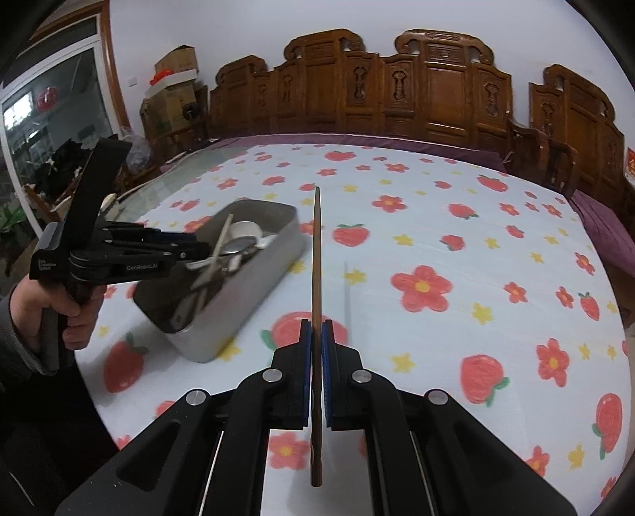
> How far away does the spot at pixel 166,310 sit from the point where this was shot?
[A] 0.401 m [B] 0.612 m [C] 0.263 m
[C]
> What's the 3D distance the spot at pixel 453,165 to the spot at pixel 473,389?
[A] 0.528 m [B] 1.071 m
[A]
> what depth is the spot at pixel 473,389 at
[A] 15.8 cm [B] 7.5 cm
[A]
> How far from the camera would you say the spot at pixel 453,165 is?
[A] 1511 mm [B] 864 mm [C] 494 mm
[C]
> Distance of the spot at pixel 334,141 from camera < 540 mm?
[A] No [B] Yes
[A]
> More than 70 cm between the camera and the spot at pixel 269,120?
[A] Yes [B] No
[A]
